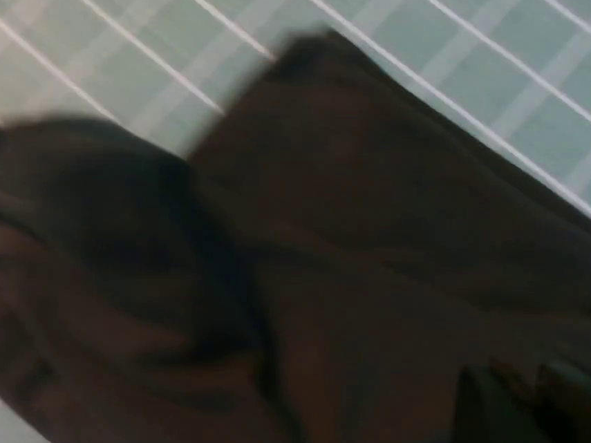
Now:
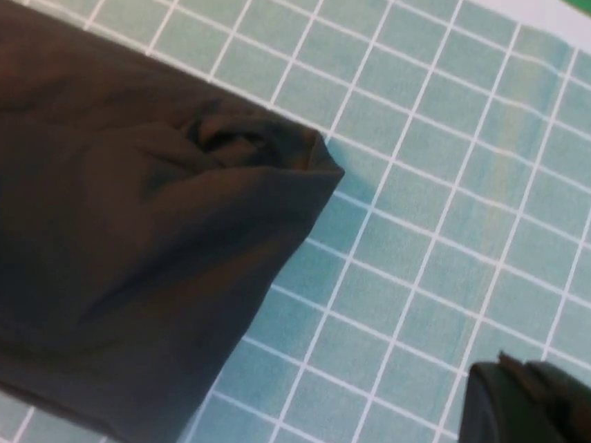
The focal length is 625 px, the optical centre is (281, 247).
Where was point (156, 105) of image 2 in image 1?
[577, 283]
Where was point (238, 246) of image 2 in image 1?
out of view
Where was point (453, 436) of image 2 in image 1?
out of view
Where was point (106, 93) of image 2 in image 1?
[510, 250]
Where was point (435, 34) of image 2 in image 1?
out of view
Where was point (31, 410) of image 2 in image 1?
out of view
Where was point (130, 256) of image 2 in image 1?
out of view
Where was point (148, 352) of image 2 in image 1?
out of view
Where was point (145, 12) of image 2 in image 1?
[580, 140]
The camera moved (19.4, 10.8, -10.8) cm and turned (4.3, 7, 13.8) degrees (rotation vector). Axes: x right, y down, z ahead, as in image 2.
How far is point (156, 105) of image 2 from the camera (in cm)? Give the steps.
Same point in image 1: (577, 283)
Lens distortion: small
Without the rotation = (577, 283) rotated by (-4.3, -7, -13.8) degrees = (495, 267)
Parallax in x = 495 - 156 = 339 px
Pixels from centre = 495 - 281 = 214 px
Depth = (focal length × move right - pixels from centre × move ahead) / parallax = (625 × 19.4 - 214 × (-10.8)) / 339 = (12125 - (-2311.2)) / 339 = 14436.2 / 339 = 42.6 cm
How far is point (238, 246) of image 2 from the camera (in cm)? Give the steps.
Same point in image 1: out of view, so can't triangulate
Depth ≈ 38.3 cm
